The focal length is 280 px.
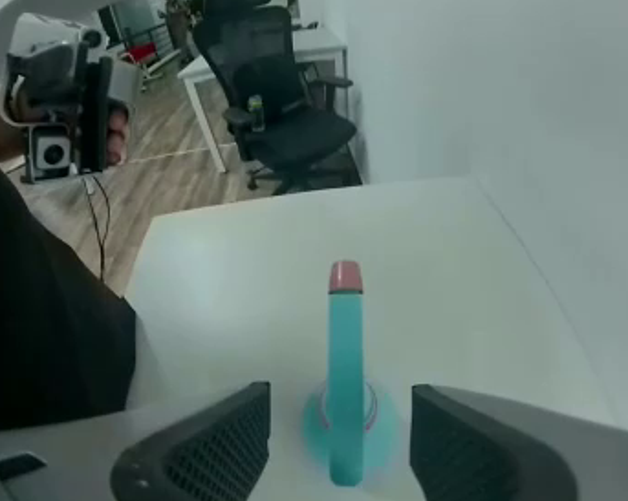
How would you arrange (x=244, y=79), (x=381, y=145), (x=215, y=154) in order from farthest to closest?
(x=215, y=154)
(x=244, y=79)
(x=381, y=145)

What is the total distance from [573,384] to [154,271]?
0.589 m

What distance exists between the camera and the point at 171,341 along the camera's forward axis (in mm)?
328

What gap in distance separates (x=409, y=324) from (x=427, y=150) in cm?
50.0

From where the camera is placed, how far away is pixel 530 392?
0.227m

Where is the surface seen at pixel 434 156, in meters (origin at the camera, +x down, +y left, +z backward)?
(-0.224, -0.282, -0.594)

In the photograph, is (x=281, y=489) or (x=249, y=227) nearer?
(x=281, y=489)

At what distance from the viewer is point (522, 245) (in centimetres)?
34.3

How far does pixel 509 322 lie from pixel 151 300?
48.2cm

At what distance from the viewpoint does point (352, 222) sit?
0.421 meters

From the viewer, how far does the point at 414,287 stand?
333mm

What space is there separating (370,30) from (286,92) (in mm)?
606

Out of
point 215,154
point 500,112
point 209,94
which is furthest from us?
point 209,94

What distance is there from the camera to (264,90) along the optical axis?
131.0cm

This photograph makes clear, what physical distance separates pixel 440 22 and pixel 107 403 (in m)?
0.824

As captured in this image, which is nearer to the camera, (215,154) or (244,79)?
(244,79)

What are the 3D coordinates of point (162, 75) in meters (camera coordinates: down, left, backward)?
(-3.044, 2.700, -4.072)

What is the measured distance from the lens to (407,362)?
0.899ft

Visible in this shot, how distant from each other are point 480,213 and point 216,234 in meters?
0.429

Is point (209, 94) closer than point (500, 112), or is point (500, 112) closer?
point (500, 112)

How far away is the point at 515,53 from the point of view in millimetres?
271

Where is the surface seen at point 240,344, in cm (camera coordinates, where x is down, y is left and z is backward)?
(11.2, 8.8, -31.5)

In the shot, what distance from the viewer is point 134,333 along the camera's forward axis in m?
0.336
